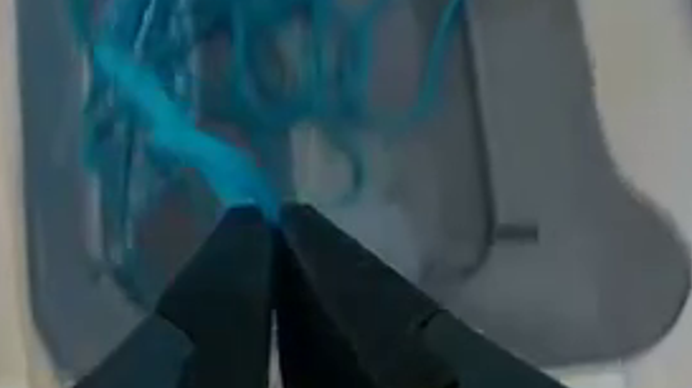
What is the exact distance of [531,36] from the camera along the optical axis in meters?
0.27

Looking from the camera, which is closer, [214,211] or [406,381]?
[406,381]

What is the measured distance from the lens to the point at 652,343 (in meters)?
0.27

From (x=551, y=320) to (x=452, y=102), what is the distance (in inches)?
2.81

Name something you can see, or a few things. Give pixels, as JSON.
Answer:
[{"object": "teal band", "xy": [158, 122]}]

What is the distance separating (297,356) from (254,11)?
177 millimetres

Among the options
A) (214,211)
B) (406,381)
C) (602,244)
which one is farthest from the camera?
(602,244)

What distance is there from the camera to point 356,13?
256mm

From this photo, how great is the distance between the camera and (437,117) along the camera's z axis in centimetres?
26.0

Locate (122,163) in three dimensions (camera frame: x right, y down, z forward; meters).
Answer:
(-0.067, -0.009, 0.240)

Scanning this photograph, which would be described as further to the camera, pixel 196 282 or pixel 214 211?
pixel 214 211

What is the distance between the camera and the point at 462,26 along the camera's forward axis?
0.26 m

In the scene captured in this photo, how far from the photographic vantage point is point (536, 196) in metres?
0.27

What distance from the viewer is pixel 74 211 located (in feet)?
0.78

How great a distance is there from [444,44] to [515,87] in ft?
0.08

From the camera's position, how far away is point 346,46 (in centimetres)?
25.4

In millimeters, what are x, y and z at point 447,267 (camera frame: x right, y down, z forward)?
(29, 21, 257)

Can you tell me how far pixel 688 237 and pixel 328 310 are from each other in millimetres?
227
